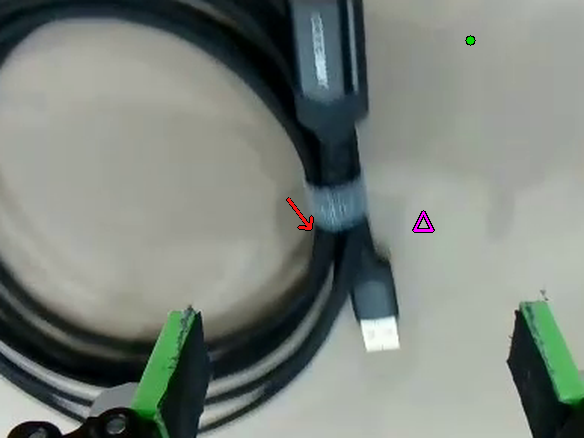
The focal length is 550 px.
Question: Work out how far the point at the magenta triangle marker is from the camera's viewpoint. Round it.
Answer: 0.17 metres

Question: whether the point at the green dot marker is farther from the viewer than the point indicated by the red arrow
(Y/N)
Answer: N

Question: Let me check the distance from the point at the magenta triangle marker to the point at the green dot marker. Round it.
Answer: 0.06 metres

